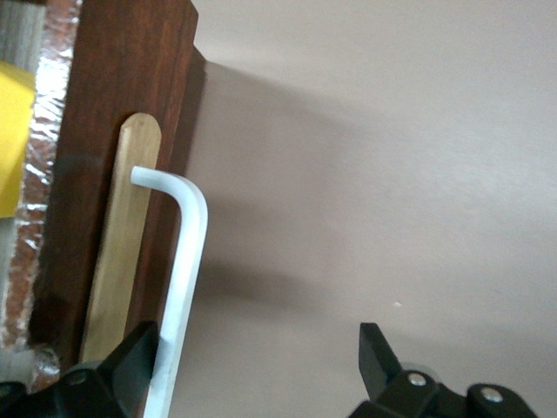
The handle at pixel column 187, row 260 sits 132 millimetres from the camera.
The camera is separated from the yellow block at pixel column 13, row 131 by 175 millimetres.
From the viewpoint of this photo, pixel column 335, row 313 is 278 millimetres away.
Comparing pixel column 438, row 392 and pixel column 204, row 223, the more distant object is pixel column 204, row 223.
